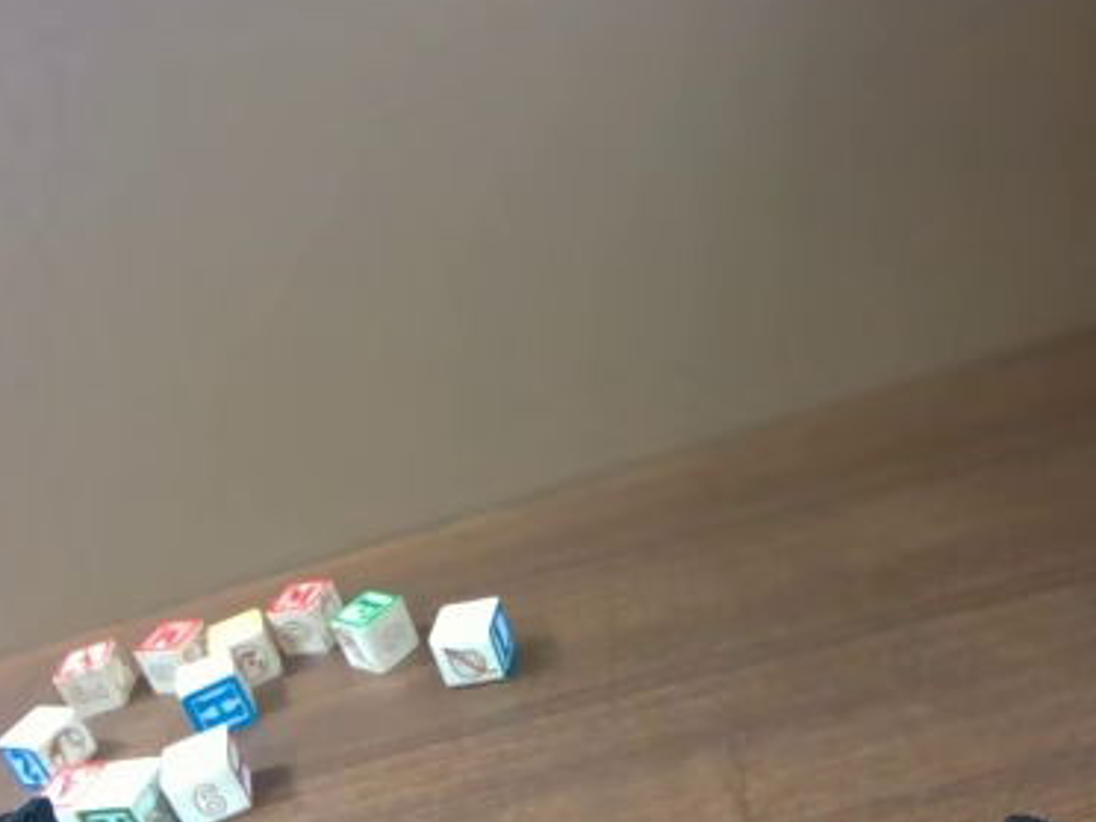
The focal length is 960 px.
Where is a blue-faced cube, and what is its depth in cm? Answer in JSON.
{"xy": [469, 640], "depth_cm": 44.8}
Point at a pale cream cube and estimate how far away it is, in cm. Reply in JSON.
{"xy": [201, 767], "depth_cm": 41.4}
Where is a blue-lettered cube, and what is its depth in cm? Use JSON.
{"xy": [45, 743], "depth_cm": 48.2}
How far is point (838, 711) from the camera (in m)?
0.370
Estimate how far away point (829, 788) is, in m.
0.338
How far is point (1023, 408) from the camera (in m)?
0.546
